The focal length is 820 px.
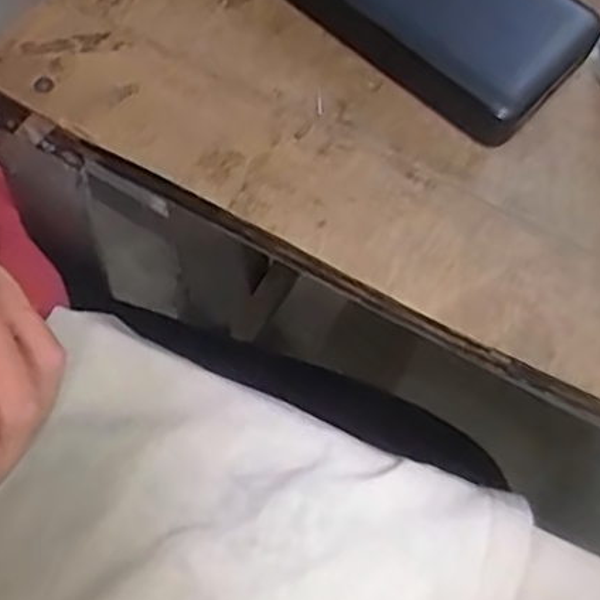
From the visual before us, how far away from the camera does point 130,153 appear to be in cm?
30.3

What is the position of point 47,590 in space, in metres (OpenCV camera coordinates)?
(-0.079, 0.089, 0.267)

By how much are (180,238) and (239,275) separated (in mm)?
87

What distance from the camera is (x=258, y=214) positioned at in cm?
30.0

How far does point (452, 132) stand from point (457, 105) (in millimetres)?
13

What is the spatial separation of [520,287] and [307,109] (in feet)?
0.351

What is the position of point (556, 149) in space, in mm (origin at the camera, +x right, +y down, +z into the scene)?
(103, -61, 324)

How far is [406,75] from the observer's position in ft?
1.061

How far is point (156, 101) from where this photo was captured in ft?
1.035

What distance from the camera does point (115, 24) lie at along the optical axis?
331 mm

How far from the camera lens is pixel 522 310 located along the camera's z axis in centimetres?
29.7

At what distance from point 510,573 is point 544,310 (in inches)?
3.50

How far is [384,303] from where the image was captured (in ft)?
0.973

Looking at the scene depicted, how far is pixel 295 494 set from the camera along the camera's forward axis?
0.287 meters

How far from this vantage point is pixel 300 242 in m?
0.297

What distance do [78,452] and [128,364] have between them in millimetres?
36

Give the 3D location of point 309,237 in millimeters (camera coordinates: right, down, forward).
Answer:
(3, -23, 298)

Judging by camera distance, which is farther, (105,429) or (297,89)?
(297,89)

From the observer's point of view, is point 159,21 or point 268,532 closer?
point 268,532

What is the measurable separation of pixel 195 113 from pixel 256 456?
13.1 cm

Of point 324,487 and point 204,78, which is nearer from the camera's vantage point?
point 324,487
